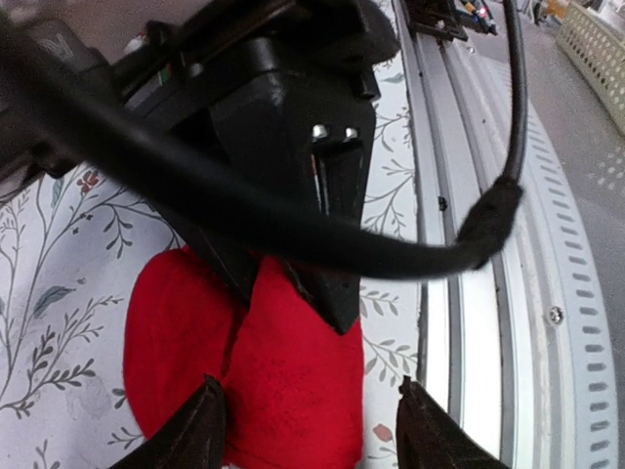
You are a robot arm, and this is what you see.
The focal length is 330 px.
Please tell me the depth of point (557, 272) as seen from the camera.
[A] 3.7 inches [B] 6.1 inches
B
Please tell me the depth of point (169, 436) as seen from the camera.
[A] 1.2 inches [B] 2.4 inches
B
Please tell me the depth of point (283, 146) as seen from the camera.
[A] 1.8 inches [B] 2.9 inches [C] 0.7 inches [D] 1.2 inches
B
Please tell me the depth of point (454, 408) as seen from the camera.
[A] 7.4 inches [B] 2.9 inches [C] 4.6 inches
C
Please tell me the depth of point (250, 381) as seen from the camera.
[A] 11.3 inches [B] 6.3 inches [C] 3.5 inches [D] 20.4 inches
C
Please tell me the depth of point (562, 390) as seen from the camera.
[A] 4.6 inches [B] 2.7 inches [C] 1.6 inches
A
